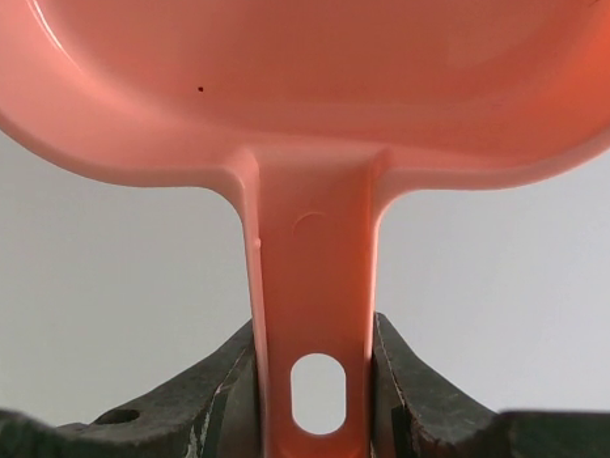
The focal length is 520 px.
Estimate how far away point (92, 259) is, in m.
0.397
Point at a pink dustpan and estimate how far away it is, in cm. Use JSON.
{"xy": [309, 85], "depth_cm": 11.7}
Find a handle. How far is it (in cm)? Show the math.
Position in the image: (309, 220)
Edges: (254, 327), (372, 327)
Apparent size = 372 − 254 = 118 px
Actual size ≈ 2.5 cm
Depth = focal length × actual size ÷ apparent size = 520 × 2.5 ÷ 118 = 11.0 cm
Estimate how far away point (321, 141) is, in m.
0.108
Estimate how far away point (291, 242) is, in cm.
10.6
